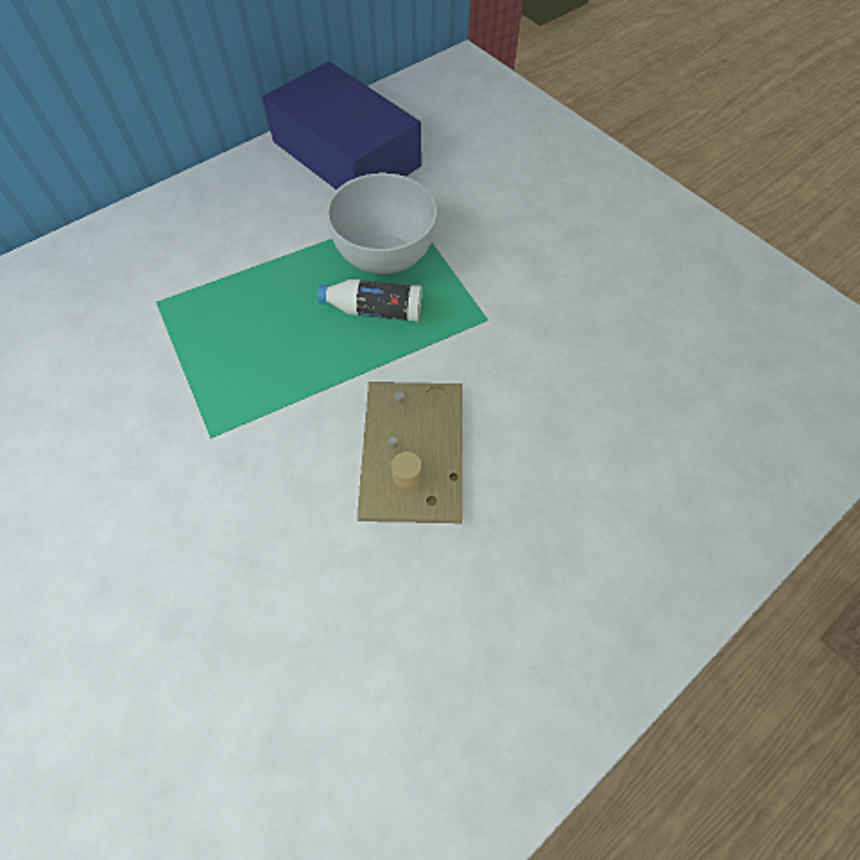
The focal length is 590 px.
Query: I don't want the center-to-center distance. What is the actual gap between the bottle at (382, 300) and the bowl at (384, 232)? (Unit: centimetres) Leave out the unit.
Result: 2.0
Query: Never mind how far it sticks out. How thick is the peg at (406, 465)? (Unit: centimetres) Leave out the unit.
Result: 4.0
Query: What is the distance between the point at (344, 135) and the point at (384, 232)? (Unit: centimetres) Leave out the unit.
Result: 18.2
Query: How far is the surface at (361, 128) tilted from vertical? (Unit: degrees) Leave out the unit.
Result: 90
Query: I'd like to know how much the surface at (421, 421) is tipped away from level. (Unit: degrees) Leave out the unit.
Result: 0
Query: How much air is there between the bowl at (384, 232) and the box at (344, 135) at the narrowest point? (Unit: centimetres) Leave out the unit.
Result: 4.1
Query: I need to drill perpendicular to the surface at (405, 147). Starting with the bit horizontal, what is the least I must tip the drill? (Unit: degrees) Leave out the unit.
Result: 0
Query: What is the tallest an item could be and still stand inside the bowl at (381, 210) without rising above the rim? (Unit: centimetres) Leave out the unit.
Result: 9.1
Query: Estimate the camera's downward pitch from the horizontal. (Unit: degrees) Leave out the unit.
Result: 62
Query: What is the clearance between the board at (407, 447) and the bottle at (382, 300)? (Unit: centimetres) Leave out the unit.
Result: 11.2
